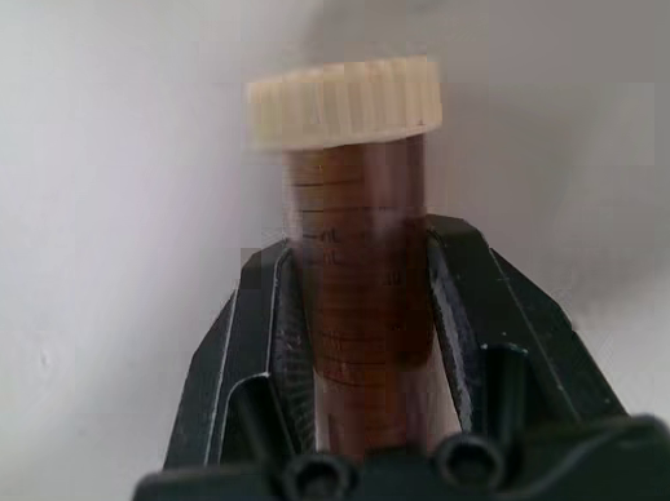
**What's the camera's distance to the brown tube at (356, 291)? (in cm) Round it. Number only.**
8

**Looking at this photo, what's the depth of the point at (430, 439)? (in cm) Round it. Number only.**
10

**Would you say the point at (185, 60) lies more than 7 centimetres from where the camera is? Reply YES or NO.**
YES

**How far is the brown tube at (356, 291) from the point at (51, 227)? (in cm) Round it. Number only.**
8

